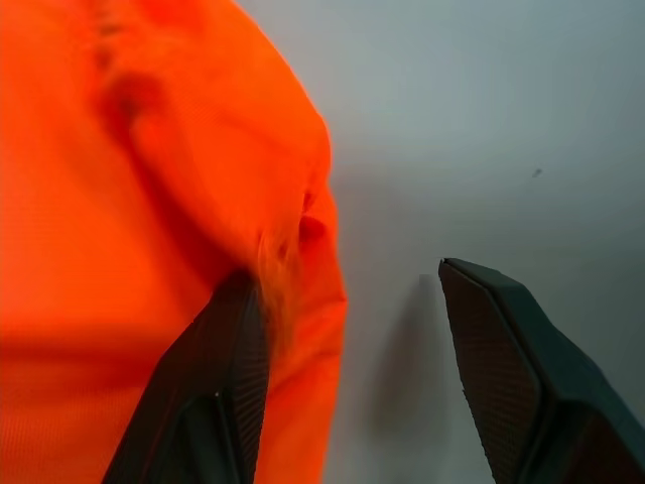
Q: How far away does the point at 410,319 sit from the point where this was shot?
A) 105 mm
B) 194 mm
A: A
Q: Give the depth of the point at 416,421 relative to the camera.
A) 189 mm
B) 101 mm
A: B
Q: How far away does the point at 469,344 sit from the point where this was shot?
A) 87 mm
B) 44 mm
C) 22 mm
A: A
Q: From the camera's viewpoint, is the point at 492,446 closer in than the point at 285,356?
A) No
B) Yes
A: B
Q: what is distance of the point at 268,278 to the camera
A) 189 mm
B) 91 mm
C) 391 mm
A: B
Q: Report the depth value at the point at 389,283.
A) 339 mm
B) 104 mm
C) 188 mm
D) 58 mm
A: B
